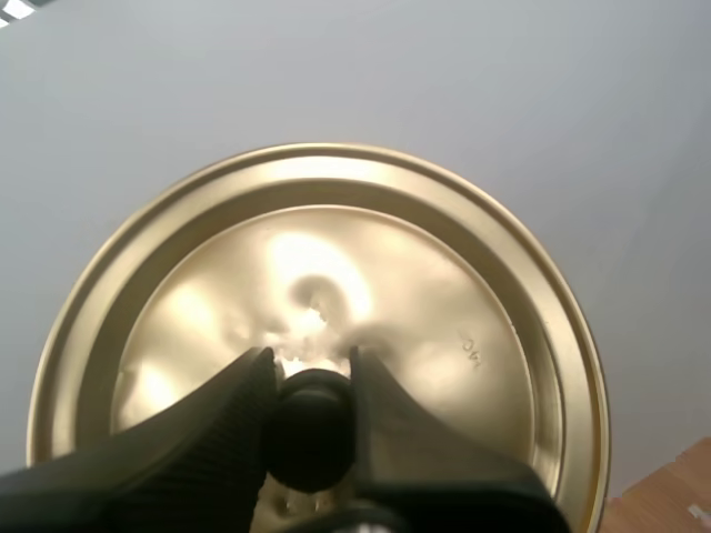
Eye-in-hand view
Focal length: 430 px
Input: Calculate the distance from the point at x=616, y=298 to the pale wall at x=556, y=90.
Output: approx. 250 mm
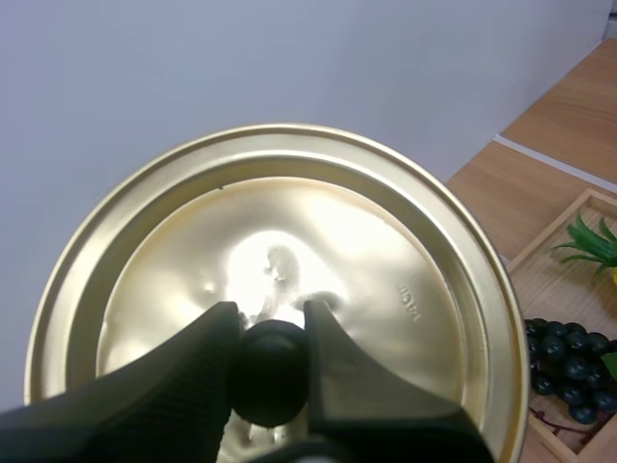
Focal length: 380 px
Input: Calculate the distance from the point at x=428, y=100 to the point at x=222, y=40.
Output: approx. 263 mm
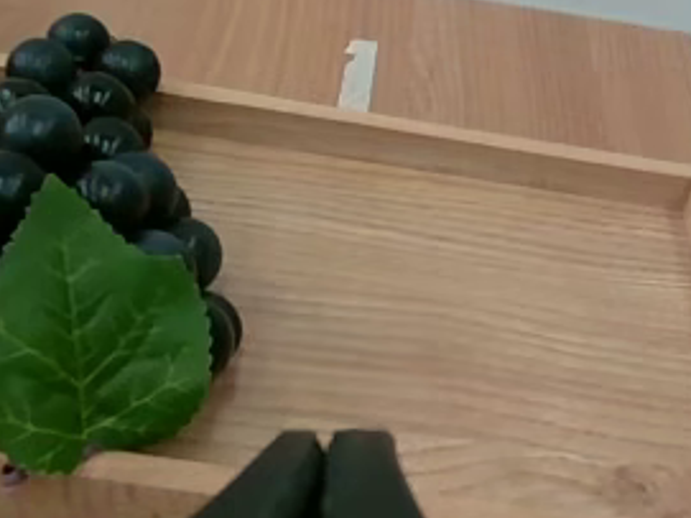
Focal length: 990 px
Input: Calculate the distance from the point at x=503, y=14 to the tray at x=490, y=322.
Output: approx. 222 mm
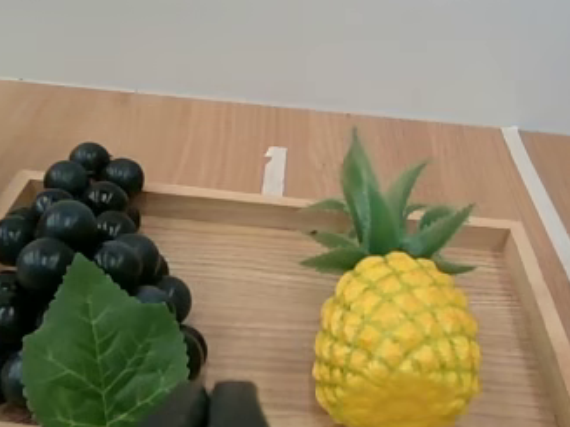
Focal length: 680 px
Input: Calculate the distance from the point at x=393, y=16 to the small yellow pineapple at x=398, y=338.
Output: approx. 288 mm
